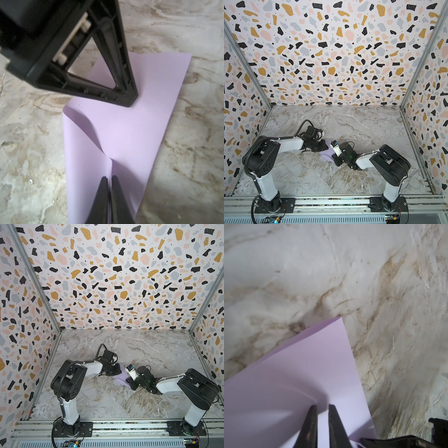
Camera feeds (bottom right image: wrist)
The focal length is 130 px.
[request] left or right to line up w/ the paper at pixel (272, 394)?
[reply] left
